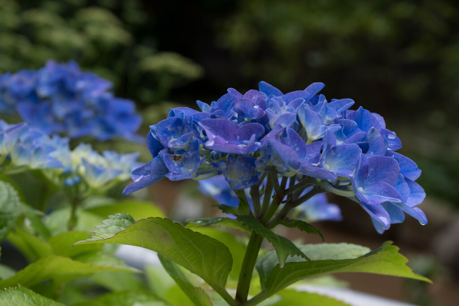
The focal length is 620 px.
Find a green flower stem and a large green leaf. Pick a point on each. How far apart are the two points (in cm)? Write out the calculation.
Green flower stem: pixel (292, 206), depth ≈ 30.0 cm
Large green leaf: pixel (330, 266), depth ≈ 29.6 cm
Difference in the image plane ≈ 3.3 cm
Depth difference = 30.0 - 29.6 = 0.4 cm
Distance = √(difference in the image plane² + depth difference²) = √(3.3² + 0.4²) = 3.3 cm
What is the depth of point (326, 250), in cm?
34.2
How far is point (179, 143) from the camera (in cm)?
28.0
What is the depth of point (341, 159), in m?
0.274
